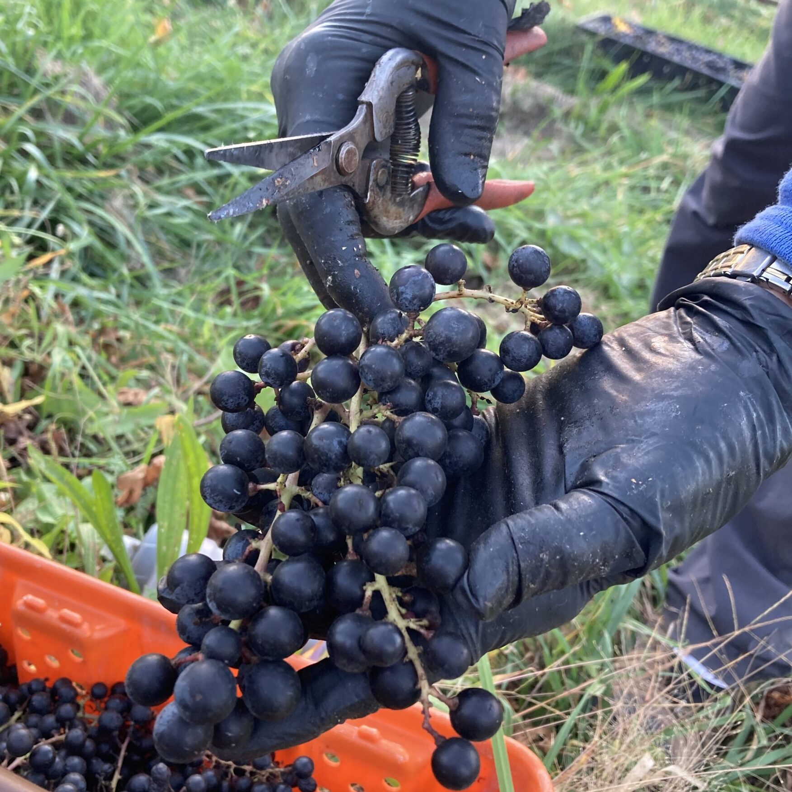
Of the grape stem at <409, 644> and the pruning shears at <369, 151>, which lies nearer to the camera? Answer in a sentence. Comparing the grape stem at <409, 644> with the pruning shears at <369, 151>, the nearer to the camera is the grape stem.
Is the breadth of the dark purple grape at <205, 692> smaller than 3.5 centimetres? Yes
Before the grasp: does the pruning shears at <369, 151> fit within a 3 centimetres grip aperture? No
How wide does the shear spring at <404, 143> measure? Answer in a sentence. To fit around the shear spring at <404, 143>, the fingers should spread 1.1 centimetres.
